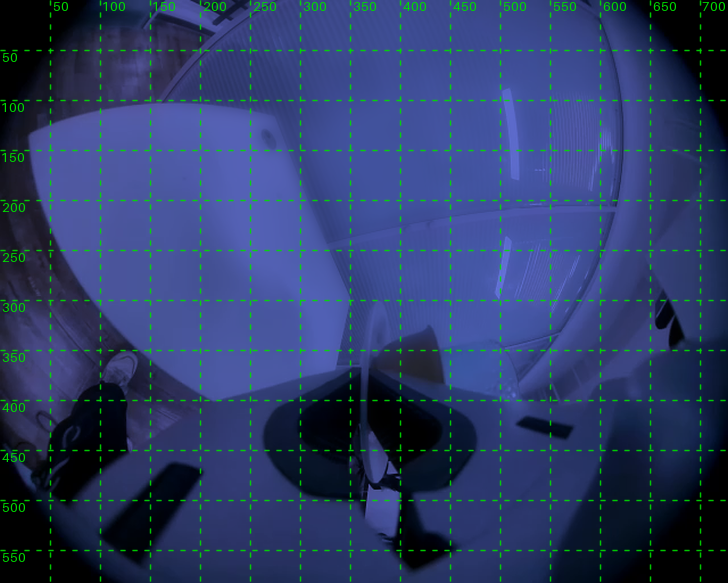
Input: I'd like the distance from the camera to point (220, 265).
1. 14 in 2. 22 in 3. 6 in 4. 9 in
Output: 4
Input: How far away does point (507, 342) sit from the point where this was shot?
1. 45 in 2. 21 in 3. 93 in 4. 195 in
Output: 1
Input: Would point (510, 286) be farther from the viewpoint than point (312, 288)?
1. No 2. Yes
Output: 2
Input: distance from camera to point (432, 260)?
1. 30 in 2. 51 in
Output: 1
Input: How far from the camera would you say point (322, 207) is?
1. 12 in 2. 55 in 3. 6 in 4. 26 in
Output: 4
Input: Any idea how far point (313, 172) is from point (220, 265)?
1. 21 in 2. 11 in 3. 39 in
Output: 1
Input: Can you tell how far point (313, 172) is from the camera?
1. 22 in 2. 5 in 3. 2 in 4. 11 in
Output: 1
